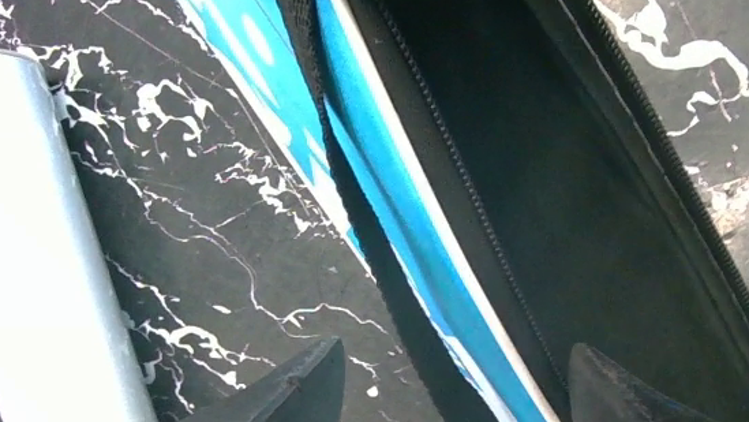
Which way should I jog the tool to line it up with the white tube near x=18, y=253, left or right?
left
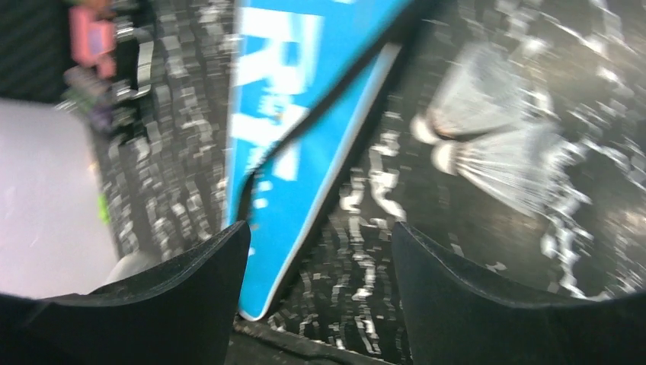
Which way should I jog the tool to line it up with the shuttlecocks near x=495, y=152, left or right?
right
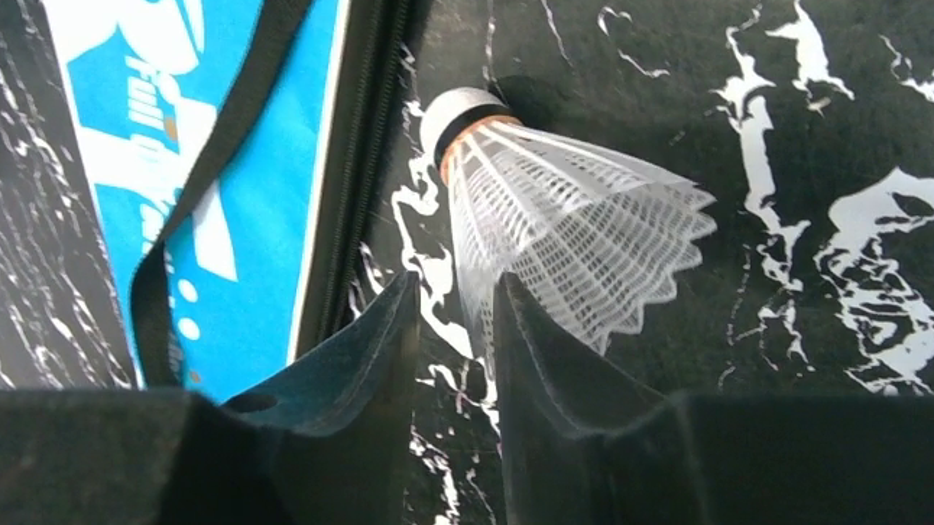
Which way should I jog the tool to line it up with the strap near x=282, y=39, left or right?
left
